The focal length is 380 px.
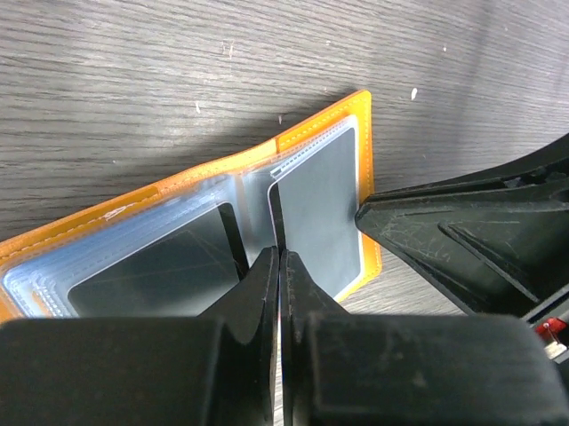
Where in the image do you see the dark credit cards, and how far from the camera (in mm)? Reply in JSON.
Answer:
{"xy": [316, 213], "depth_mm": 163}

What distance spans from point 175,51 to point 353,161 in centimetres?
8.6

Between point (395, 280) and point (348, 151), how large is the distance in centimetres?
10.3

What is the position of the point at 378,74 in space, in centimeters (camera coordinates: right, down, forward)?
(4.3, -6.3, 17.5)

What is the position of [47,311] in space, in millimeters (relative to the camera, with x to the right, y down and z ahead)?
(-71, 30, 114)

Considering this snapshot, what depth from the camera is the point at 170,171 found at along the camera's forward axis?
133 mm

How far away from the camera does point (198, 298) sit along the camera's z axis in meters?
0.14

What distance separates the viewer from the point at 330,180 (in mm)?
164

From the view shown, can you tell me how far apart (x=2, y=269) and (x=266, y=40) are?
4.38 inches

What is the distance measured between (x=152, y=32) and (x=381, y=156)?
0.12 m

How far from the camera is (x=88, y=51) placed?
10.9cm

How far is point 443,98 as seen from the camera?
20.6 cm

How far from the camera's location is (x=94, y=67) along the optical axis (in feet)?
0.36

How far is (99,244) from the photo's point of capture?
0.12 meters

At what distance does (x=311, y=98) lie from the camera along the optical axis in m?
0.16

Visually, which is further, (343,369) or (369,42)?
(369,42)

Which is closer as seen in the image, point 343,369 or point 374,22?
point 343,369

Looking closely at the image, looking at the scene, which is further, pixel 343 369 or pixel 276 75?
pixel 276 75
